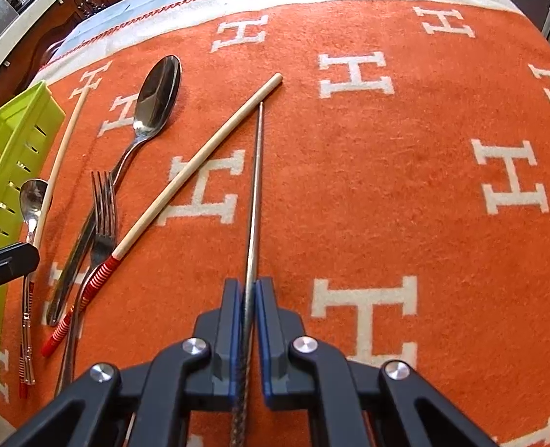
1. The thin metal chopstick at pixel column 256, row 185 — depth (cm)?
Looks like 15.1 cm.
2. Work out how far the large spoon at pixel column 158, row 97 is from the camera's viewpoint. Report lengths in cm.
Depth: 17.6 cm.
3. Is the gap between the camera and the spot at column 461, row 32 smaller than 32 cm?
yes
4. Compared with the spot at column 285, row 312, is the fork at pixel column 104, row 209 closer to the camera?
no
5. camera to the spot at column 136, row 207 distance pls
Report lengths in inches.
I'd estimate 6.5 in.
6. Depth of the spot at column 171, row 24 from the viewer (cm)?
It's about 24.9 cm away.
